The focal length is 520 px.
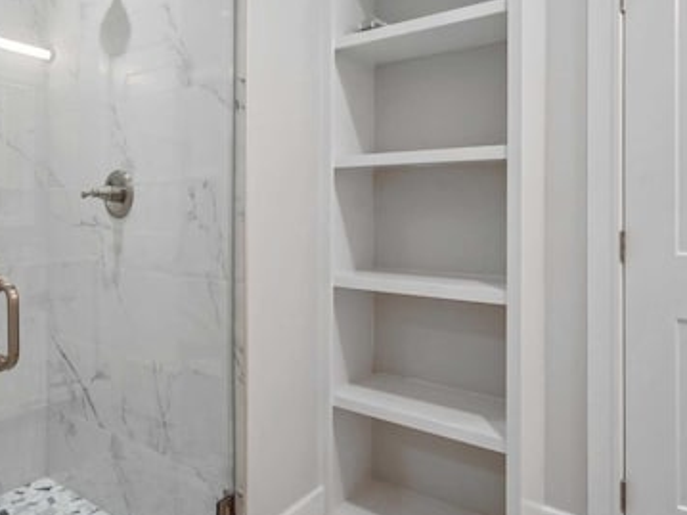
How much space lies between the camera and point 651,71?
5.00 feet

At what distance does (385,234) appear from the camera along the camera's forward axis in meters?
2.04

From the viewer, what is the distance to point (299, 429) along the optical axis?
1.77 m

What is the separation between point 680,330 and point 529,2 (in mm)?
1027

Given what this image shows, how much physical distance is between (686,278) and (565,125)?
56cm

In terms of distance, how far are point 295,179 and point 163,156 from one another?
43cm

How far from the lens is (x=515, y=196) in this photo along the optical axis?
57.7 inches

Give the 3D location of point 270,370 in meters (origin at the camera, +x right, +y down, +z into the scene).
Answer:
(-0.23, 0.35, 1.63)

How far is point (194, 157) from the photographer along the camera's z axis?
1.54 meters

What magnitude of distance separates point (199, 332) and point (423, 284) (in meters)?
0.70

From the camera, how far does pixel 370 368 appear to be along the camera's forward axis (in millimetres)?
2078

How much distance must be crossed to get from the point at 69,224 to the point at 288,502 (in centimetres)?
112

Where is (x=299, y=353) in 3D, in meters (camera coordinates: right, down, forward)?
(-0.15, 0.31, 1.76)

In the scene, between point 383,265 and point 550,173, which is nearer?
point 550,173

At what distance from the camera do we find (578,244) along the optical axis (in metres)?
1.67

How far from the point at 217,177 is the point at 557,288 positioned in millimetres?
1130

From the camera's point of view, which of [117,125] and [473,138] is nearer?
[117,125]

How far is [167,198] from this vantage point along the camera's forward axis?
1.57 m

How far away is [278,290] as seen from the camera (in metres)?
1.65

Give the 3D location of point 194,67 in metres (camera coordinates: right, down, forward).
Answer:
(-0.46, -0.58, 1.52)
